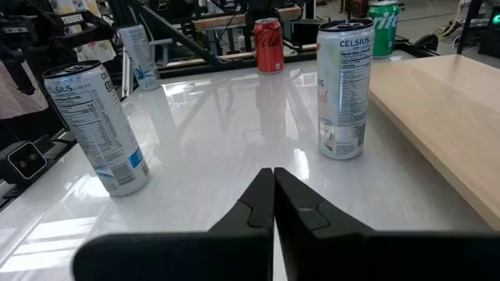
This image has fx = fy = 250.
- In this photo, which edge of the silver-white beverage can @ [133, 33] faces toward the red cola can @ [266, 30]: left or right?
- right
- Someone faces the lens and wants the red cola can @ [266, 30]. Starting from the silver-white beverage can @ [133, 33], which way should they reach, their left or right?
- left
